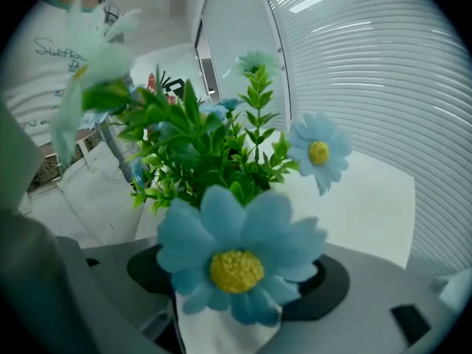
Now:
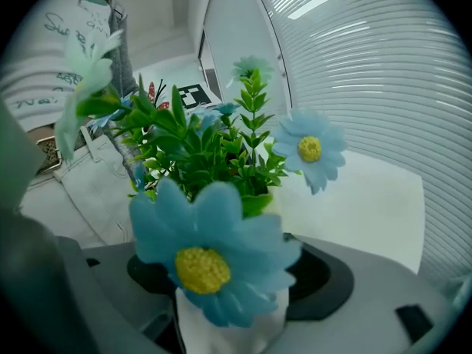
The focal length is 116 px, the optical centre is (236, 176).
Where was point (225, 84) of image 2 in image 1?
[222, 74]
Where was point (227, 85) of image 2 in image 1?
[224, 75]
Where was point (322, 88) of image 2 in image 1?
[321, 84]
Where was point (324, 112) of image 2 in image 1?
[322, 108]
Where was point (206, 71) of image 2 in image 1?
[202, 60]
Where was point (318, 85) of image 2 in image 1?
[318, 80]
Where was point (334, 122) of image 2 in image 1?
[331, 119]
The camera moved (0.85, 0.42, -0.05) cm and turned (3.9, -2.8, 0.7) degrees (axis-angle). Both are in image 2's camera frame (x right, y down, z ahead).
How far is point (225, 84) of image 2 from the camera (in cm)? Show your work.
Same point in image 1: (222, 74)
Lens distortion: too large to triangulate
Depth by eye: about 112.6 cm
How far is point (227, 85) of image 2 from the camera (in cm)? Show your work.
Same point in image 1: (224, 75)
Lens distortion: too large to triangulate
Depth by eye: about 109.7 cm
